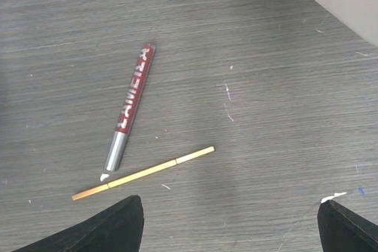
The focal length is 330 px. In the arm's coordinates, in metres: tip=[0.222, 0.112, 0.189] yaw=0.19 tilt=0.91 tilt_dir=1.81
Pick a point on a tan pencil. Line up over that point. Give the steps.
Tan pencil: at (142, 173)
Spot straight below the gripper: (243, 192)
Gap right in the image ≈ -0.101 m
Gap up in the image ≈ 0.018 m
Image right, in the arm's axes = (cos(yaw), sin(yaw)) = (cos(0.19), sin(0.19)) = (0.982, 0.189)
Image up, in the arm's axes = (-sin(yaw), cos(yaw)) = (-0.189, 0.982)
Move = gap right · image right + gap up · image up = -0.101 · (0.982, 0.189) + 0.018 · (-0.189, 0.982) = (-0.103, -0.001) m
New position = tip + move = (0.222, 0.112) + (-0.103, -0.001) = (0.119, 0.111) m
Length of the move = √((-0.103)² + (-0.001)²) = 0.103 m
Lined up already (within 0.02 m)? 0.103 ≥ 0.02, so no
